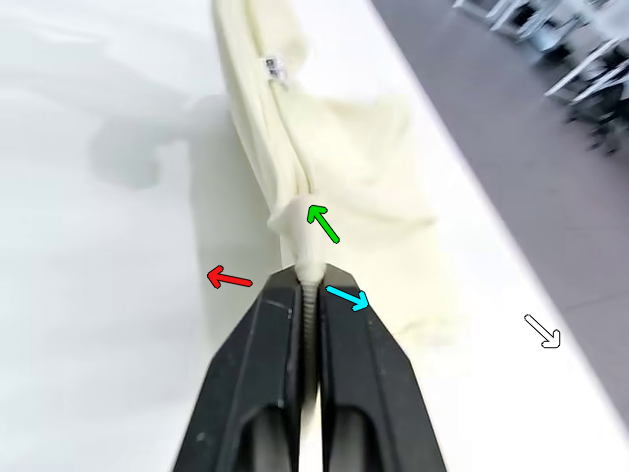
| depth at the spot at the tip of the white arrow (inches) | 11.7 |
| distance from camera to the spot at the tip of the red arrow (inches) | 8.1 |
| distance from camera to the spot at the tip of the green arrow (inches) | 3.5 |
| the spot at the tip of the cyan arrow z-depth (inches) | 2.7 |
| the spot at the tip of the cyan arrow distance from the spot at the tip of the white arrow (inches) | 13.2 |
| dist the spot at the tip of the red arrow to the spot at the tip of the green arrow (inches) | 5.5 |
